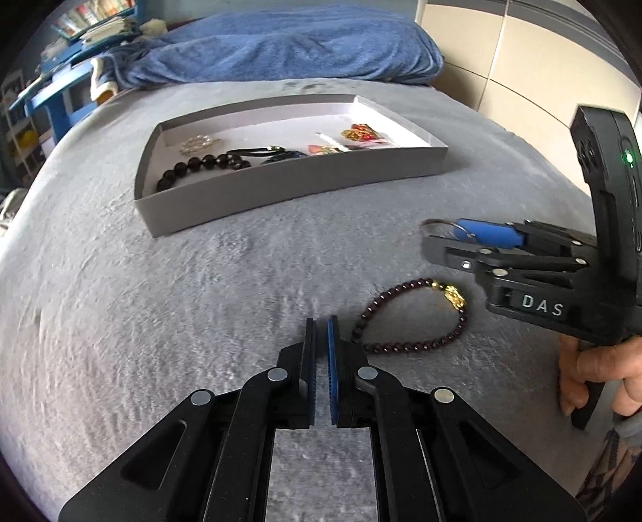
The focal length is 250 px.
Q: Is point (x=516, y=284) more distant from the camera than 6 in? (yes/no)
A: No.
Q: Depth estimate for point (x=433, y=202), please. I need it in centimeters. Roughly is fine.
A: 20 cm.
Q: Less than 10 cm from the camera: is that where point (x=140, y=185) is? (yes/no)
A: No.
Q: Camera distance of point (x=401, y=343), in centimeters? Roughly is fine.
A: 12 cm.
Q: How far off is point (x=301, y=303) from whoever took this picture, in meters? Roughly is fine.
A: 0.13 m.
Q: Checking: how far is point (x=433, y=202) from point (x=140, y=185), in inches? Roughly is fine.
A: 10 in.
